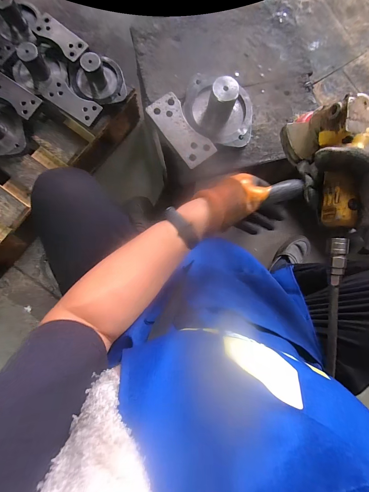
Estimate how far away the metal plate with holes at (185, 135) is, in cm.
44.1
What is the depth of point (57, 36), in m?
0.617
